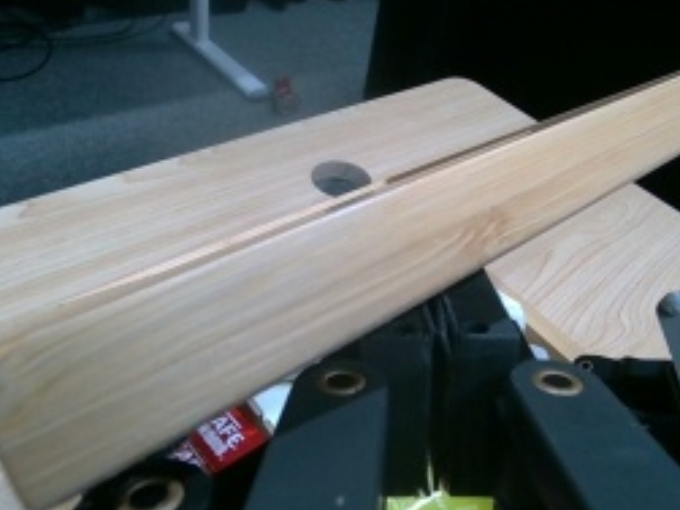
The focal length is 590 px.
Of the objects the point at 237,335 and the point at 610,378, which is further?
the point at 610,378

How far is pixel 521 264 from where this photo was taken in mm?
437

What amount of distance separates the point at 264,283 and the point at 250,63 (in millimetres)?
2052

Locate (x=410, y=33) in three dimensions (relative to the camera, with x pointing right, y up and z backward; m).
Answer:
(0.160, 0.501, -1.328)

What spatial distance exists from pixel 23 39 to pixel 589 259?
194.5 centimetres

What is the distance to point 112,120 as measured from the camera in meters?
1.613

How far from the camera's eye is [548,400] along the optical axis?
66mm

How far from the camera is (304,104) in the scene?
185.6 cm

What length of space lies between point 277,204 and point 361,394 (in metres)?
0.379

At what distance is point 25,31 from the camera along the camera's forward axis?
1.881m

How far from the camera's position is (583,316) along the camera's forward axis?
409 mm

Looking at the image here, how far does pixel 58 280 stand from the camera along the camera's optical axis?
1.174ft

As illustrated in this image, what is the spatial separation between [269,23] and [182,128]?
0.818 meters

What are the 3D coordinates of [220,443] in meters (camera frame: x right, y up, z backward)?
(-0.045, -0.071, -0.223)

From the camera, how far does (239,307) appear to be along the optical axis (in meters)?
0.063

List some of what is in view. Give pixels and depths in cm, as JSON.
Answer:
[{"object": "lid", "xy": [391, 242], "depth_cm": 7.3}]

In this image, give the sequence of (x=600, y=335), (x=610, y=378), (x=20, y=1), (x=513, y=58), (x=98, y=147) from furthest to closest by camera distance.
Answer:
(x=20, y=1) > (x=98, y=147) > (x=513, y=58) > (x=600, y=335) > (x=610, y=378)

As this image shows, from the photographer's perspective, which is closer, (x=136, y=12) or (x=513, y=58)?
(x=513, y=58)
